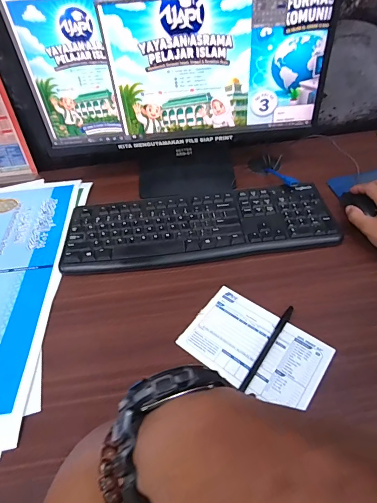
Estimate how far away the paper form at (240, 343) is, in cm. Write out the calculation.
Endpoints: (195, 316), (318, 385)
Physical size: about 17.4 cm
Size in pixels = sqrt((318 - 195)^2 + (385 - 316)^2) = 141 px
Focal length: about 330 px
Depth = focal length * physical size / size in pixels = 330 * 17.4 / 141 = 40.7 cm
